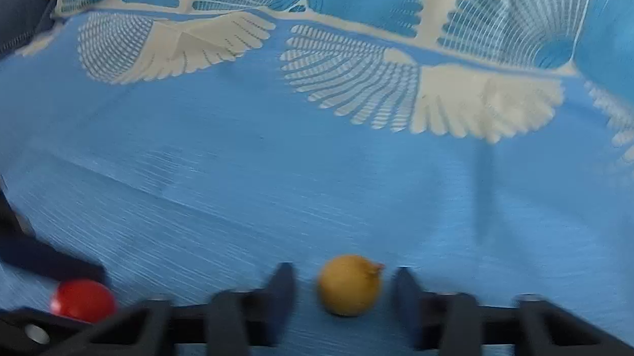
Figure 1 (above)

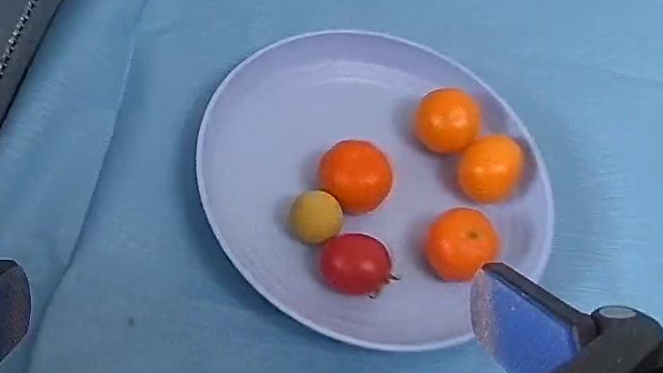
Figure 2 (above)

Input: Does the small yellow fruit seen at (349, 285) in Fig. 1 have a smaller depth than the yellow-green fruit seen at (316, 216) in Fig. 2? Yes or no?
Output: Yes
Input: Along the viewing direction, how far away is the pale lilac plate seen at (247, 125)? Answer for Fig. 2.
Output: About 36.0 centimetres
